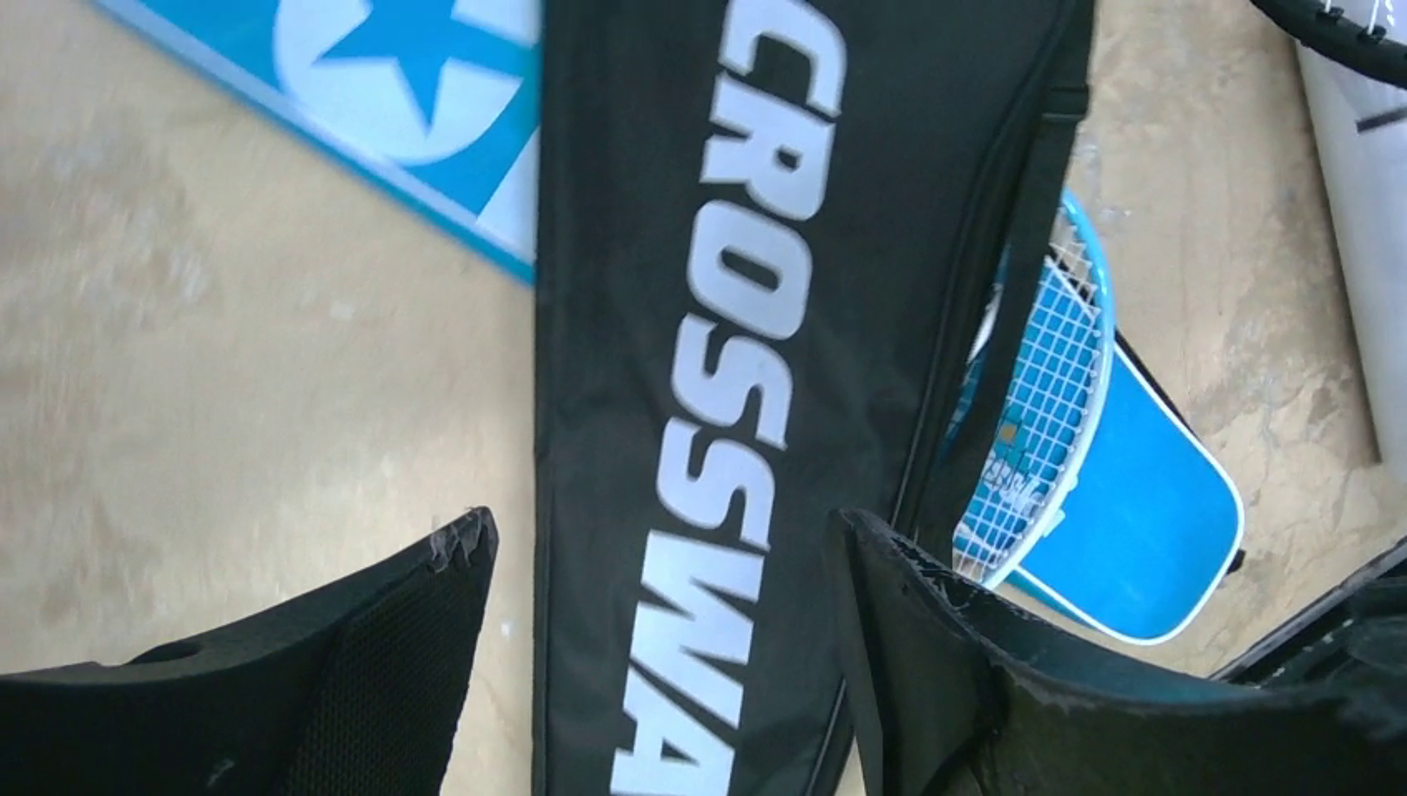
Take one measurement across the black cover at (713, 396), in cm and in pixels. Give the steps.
Physical span: about 19.9 cm
Edge pixels: (537, 396), (999, 398)
Apparent span = sqrt((999 - 537)^2 + (398 - 396)^2) = 462 px
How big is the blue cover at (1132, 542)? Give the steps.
Physical span: about 10.5 cm
Edge pixels: (1094, 625), (1186, 430)
Apparent span = sqrt((1186 - 1094)^2 + (625 - 430)^2) = 216 px
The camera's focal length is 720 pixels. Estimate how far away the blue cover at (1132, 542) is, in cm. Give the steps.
Distance = focal length * physical span / apparent span = 720 * 10.5 / 216 = 35.0 cm
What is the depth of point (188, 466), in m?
0.285
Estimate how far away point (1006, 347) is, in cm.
31.3
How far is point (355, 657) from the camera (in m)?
0.088
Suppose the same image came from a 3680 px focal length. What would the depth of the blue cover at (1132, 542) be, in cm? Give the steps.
Distance = focal length * physical span / apparent span = 3680 * 10.5 / 216 = 178.9 cm
